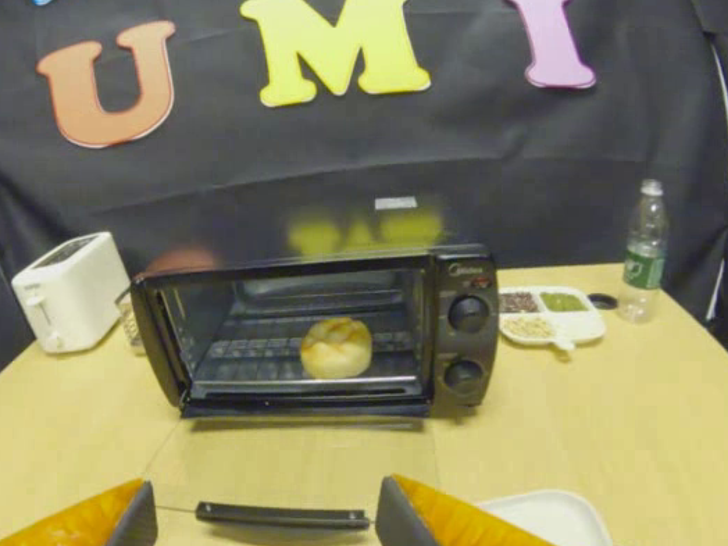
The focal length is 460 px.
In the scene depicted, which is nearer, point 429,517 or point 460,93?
point 429,517

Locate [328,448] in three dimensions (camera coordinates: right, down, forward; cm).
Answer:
(-2.9, 19.7, 41.4)

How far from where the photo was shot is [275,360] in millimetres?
491

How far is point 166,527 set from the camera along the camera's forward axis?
0.31 m

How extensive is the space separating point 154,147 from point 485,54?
73.5 cm

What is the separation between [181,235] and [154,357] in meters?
0.53

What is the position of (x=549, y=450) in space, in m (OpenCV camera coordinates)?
(0.195, 0.188, 0.384)

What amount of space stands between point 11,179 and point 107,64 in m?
0.36

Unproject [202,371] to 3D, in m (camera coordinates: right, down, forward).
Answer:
(-0.180, 0.126, 0.467)

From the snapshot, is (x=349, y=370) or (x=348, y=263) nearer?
(x=348, y=263)

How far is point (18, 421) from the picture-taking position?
0.44m

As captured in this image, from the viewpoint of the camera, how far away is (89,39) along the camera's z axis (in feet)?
2.29

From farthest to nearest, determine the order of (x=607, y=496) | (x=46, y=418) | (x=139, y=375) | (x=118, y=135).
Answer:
(x=118, y=135) → (x=139, y=375) → (x=46, y=418) → (x=607, y=496)

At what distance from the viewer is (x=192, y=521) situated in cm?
31.7

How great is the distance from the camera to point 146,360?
58.7cm

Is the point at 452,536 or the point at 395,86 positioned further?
the point at 395,86

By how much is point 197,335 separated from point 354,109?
62.2 cm

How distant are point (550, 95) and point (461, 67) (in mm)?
205

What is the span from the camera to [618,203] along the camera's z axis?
906mm

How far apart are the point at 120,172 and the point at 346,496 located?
2.725 feet

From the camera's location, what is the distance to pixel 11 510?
29.7 centimetres

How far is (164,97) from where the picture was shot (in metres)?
0.79

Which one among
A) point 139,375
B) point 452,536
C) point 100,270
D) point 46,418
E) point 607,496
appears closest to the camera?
point 452,536
